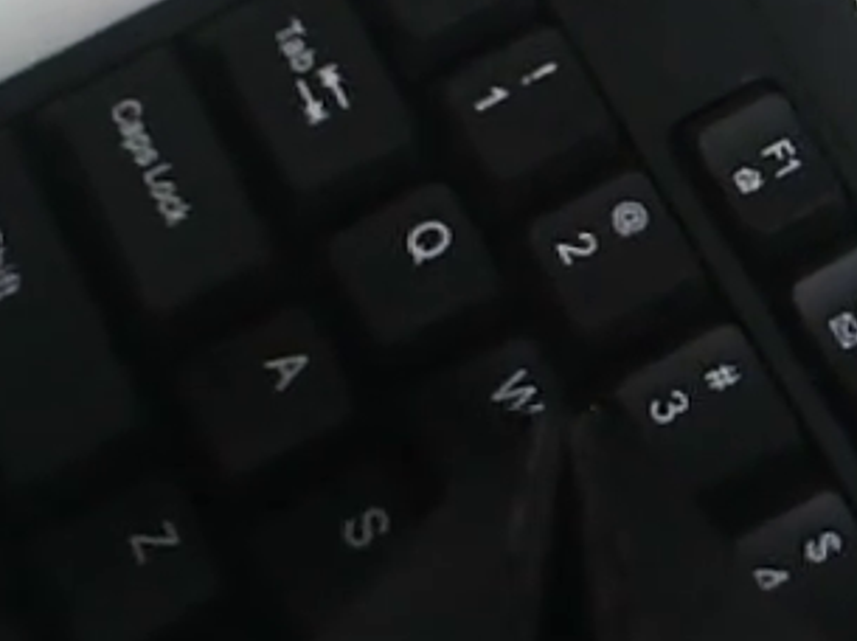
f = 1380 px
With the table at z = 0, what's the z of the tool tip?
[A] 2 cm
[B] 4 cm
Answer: [B]
